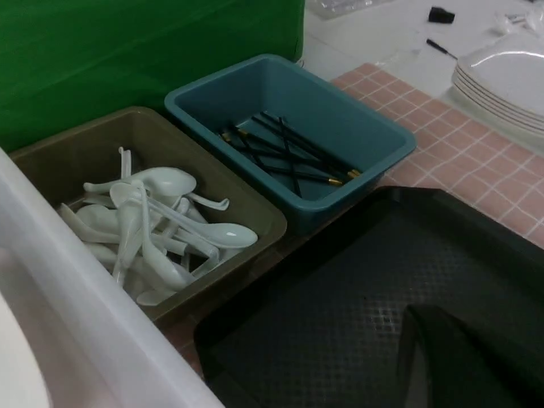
camera to the spot at pixel [86, 274] distance pls
About 43.0 centimeters
What's the length of the vector from the spot at pixel [276, 63] to the spot at pixel [472, 63]?
About 38.1 centimeters
closer one? the spot at pixel [392, 306] / the spot at pixel [276, 63]
The spot at pixel [392, 306]
Under 40 centimeters from the camera, the spot at pixel [396, 328]? Return a boolean.
False
